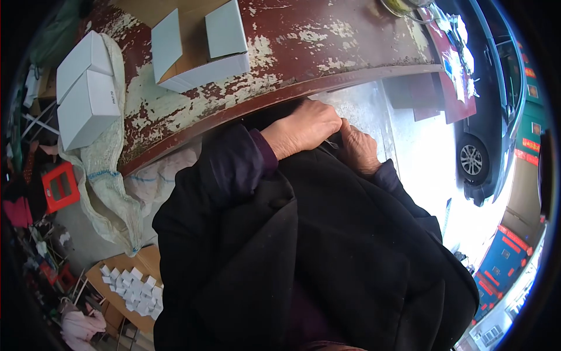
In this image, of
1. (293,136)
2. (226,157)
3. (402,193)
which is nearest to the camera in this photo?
(226,157)

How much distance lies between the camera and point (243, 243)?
0.147 m

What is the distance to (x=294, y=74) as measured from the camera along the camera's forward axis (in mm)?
246

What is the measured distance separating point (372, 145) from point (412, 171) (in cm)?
133.6

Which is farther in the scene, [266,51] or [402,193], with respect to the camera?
[402,193]

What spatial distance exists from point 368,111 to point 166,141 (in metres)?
1.107

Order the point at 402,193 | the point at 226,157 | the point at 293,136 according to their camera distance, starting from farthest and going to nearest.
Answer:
the point at 402,193
the point at 293,136
the point at 226,157

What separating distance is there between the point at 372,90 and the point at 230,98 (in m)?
1.081

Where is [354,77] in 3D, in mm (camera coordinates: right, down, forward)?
(126, -160, 243)

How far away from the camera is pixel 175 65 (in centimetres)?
21.0

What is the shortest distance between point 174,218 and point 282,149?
0.169 metres

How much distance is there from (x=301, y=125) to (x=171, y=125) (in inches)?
7.90

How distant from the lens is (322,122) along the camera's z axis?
0.816ft

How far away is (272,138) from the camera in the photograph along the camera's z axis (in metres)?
0.232

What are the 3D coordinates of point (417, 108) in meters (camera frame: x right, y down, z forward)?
(1.040, -0.494, 0.962)

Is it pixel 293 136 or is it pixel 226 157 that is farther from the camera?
pixel 293 136

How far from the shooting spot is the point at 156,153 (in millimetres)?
236

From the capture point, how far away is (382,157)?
1058 millimetres

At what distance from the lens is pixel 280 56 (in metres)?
0.235

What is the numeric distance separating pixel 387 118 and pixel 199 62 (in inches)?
48.16

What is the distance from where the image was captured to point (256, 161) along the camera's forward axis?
21.1 centimetres

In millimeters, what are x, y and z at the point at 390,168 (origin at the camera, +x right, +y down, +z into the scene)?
(210, -12, 284)

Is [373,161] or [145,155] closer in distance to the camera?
[145,155]
